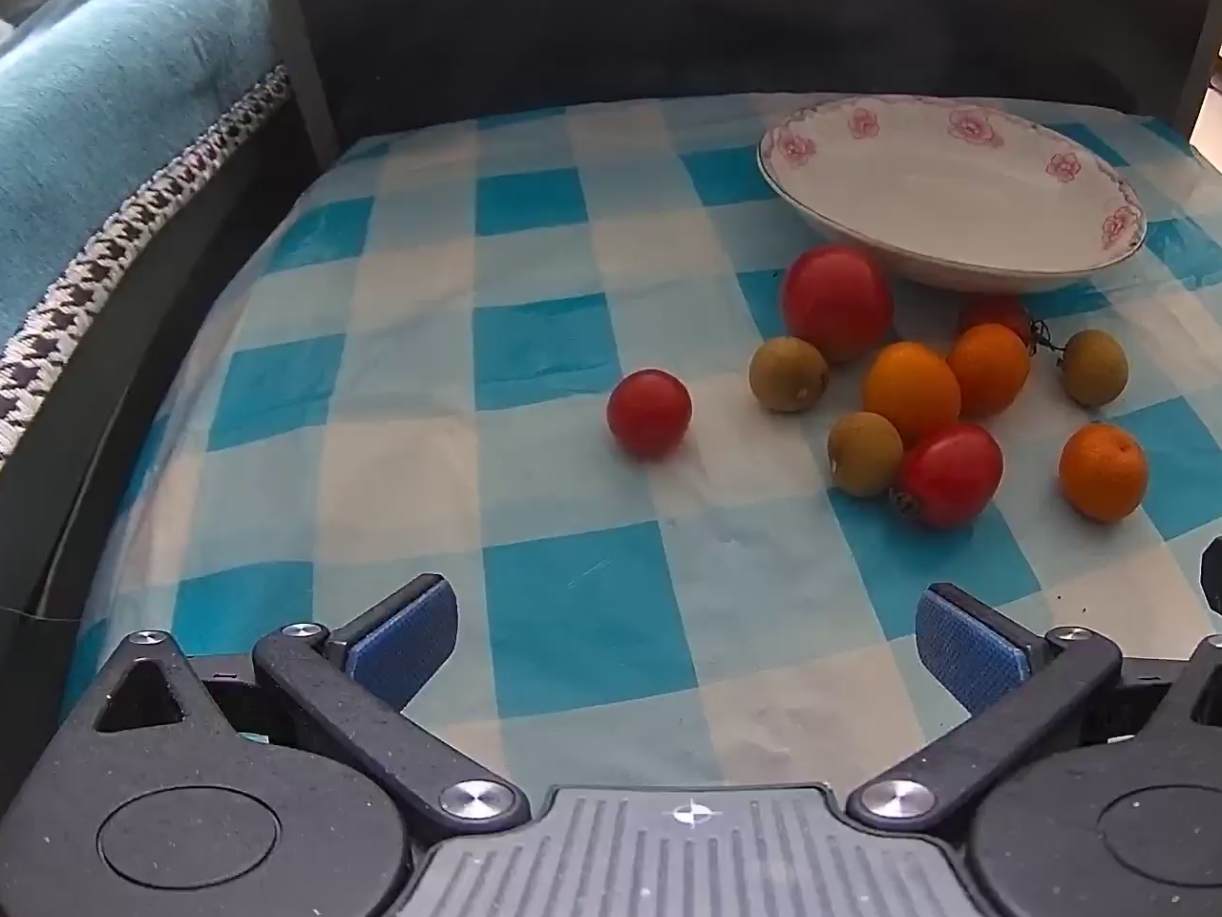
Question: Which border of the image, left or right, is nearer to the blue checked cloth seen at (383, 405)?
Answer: left

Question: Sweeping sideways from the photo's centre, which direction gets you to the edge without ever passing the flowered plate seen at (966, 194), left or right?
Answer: left

